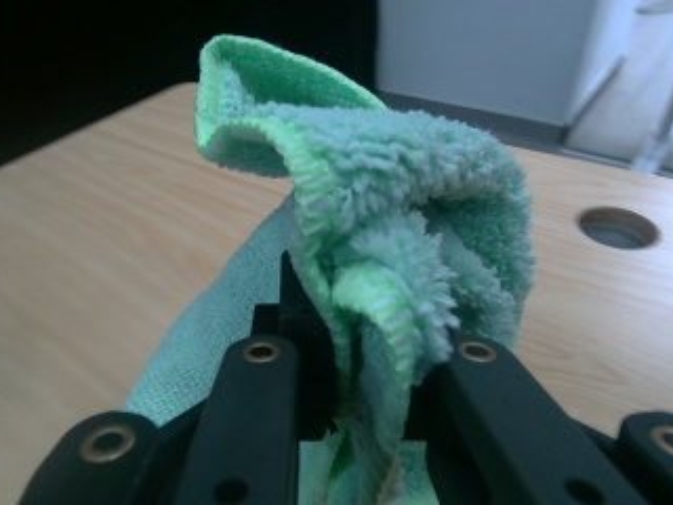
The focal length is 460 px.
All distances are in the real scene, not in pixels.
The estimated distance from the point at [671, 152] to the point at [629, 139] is 13 centimetres.
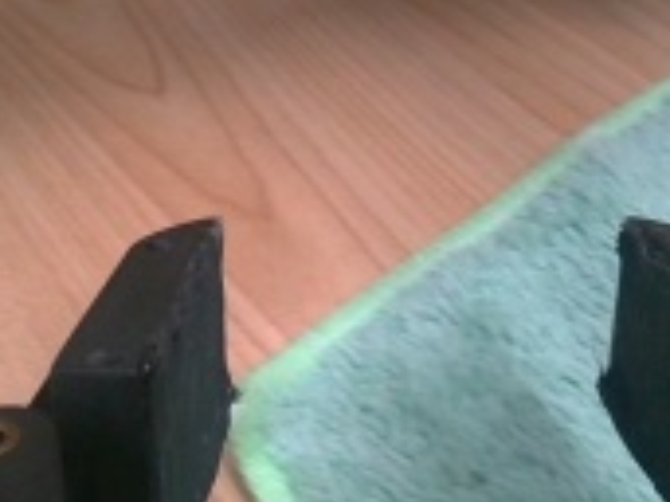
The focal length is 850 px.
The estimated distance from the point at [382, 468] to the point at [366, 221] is 5 centimetres.
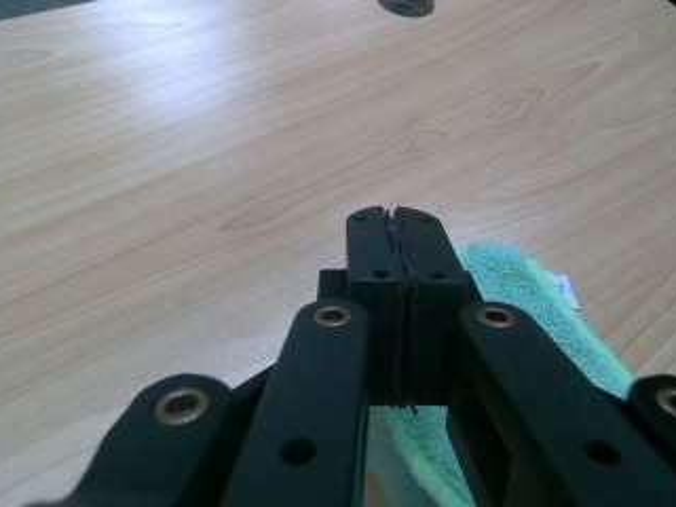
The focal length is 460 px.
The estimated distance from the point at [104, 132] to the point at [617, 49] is 40 centimetres.
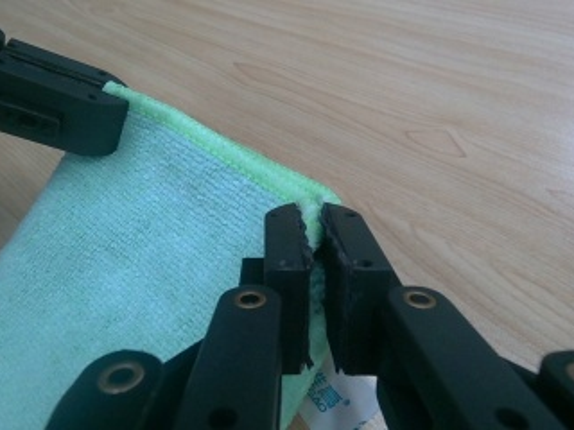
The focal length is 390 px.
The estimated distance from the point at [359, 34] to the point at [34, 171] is 22 centimetres.
